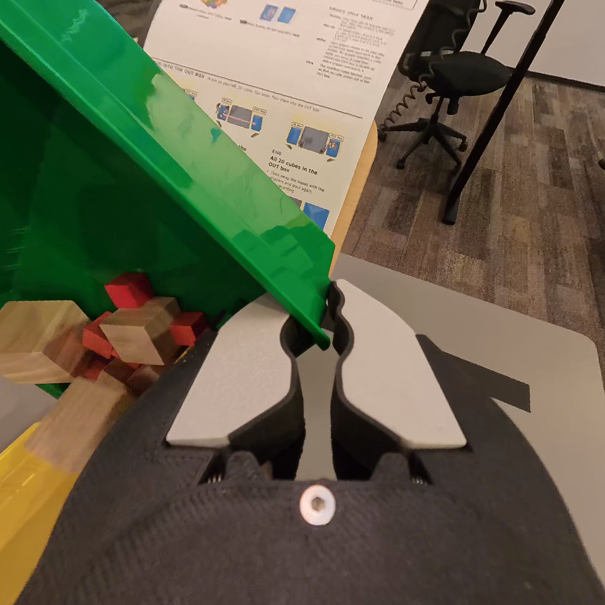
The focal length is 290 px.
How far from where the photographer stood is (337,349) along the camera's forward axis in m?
0.104

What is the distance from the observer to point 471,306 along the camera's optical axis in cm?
54.0

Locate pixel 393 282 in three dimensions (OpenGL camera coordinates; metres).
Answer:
(0.182, 0.038, -0.570)

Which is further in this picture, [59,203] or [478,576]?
[59,203]

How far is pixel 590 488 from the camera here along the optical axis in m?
0.373

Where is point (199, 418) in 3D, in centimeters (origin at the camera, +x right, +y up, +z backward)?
(-2.3, -2.7, -6.8)

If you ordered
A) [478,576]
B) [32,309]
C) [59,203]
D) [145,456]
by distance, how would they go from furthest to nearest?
[32,309]
[59,203]
[145,456]
[478,576]

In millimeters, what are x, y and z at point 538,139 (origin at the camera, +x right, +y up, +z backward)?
(2006, 1384, -2382)

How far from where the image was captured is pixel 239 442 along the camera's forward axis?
64 millimetres

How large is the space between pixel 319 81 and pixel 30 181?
26.5 cm

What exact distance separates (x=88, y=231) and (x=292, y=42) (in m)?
0.280

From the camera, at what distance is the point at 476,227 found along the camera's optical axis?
172.1 centimetres

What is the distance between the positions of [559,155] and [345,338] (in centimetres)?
320.5

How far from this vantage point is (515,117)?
258.9cm

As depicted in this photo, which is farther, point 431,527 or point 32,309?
point 32,309

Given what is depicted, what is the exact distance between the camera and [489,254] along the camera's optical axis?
158.8 cm

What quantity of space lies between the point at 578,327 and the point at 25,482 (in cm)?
191.7

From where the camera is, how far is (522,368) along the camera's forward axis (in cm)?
47.1

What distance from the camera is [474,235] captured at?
66.02 inches

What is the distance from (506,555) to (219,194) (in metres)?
0.121

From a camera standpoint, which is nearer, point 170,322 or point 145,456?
point 145,456

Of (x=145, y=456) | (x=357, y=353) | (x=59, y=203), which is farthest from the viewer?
(x=59, y=203)
